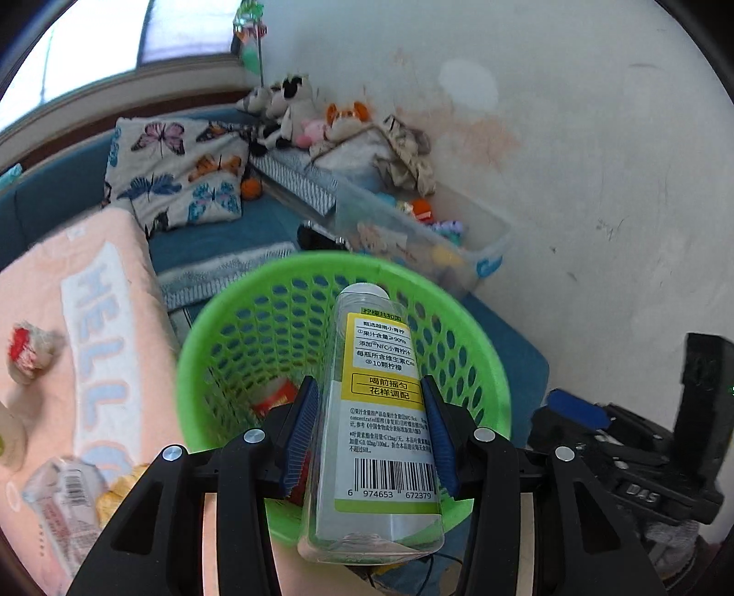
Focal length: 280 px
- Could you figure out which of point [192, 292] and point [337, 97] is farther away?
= point [337, 97]
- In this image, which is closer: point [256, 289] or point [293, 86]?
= point [256, 289]
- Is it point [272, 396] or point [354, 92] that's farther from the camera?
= point [354, 92]
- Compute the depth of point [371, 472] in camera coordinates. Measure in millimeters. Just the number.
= 80
